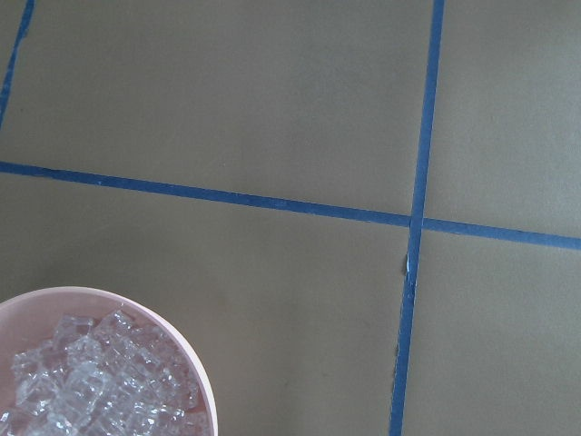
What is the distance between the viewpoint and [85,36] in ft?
1.359

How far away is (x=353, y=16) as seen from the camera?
0.407m

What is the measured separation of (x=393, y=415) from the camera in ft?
1.139

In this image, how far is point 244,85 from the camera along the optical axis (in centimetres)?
40.0

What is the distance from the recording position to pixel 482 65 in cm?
39.4

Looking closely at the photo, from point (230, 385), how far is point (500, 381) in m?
0.226

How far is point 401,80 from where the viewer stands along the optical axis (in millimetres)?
394

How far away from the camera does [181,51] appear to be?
40.8cm

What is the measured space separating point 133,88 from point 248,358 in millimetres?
273

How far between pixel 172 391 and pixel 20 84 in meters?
0.327

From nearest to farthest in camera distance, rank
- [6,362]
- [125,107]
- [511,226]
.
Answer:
[6,362], [511,226], [125,107]

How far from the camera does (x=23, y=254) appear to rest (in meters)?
0.381

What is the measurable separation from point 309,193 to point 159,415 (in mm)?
214

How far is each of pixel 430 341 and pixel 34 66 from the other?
0.452 m

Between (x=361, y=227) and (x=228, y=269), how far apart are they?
124 mm

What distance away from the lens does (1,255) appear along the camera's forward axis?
38.1cm

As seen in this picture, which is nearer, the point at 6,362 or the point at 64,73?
the point at 6,362

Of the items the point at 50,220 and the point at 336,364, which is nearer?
the point at 336,364

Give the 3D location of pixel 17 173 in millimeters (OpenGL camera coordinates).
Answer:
(-258, 41, -394)

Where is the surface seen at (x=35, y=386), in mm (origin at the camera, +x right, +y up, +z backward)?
(-191, -127, -313)

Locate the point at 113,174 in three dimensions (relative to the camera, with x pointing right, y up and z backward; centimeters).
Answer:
(-16.6, 3.9, -39.0)

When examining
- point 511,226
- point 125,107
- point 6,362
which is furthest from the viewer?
point 125,107

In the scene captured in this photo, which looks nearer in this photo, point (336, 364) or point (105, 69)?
point (336, 364)
